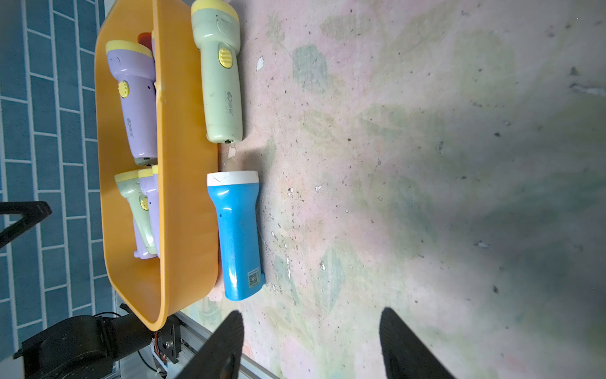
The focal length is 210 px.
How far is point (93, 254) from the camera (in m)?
0.566
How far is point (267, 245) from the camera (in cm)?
22.6
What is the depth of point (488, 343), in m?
0.121
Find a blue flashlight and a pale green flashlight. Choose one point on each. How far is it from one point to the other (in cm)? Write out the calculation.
Blue flashlight: pixel (237, 236), depth ≈ 19.9 cm
Pale green flashlight: pixel (221, 85), depth ≈ 21.0 cm
Difference in the image plane ≈ 13.8 cm
Depth difference = 21.0 - 19.9 = 1.1 cm
Distance = √(difference in the image plane² + depth difference²) = √(13.8² + 1.1²) = 13.8 cm
